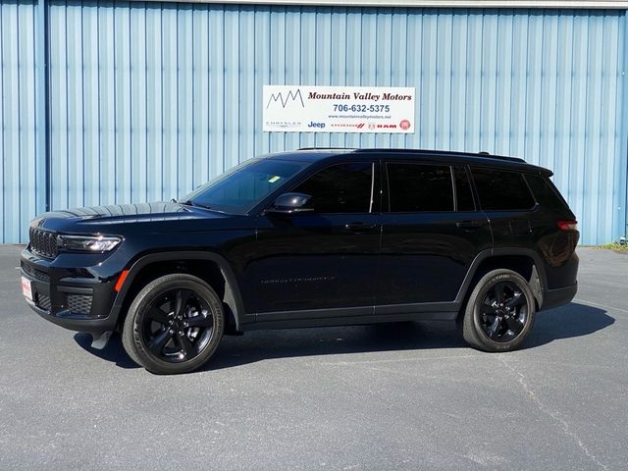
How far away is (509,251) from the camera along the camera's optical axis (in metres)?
7.57

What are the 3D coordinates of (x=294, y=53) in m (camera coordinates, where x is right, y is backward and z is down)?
(-0.35, -15.30, -3.29)

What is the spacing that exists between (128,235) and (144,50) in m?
9.62

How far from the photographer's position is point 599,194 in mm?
15891

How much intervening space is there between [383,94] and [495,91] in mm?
2097

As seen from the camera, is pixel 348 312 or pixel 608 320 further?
pixel 608 320

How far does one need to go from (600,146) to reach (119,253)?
12.0 m

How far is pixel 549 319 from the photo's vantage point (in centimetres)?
923

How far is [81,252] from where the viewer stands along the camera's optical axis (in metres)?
6.21

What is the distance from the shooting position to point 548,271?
780 cm

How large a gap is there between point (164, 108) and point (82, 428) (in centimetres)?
1057

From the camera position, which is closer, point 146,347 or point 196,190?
point 146,347

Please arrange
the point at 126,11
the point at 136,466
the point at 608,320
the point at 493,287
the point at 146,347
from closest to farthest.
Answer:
the point at 136,466 < the point at 146,347 < the point at 493,287 < the point at 608,320 < the point at 126,11

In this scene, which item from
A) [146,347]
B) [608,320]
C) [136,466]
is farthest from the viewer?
[608,320]

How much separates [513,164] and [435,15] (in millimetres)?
8229

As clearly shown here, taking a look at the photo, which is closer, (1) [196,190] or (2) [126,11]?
(1) [196,190]

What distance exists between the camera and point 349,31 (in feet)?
50.3

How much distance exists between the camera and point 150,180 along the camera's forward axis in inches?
599

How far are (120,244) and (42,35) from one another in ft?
32.4

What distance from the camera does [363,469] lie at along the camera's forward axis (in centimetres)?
470

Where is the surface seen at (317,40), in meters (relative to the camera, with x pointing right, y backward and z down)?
(0.06, -15.30, -3.52)

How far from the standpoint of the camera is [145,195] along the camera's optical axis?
598 inches

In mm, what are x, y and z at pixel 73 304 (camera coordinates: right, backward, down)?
(-1773, -6227, 509)
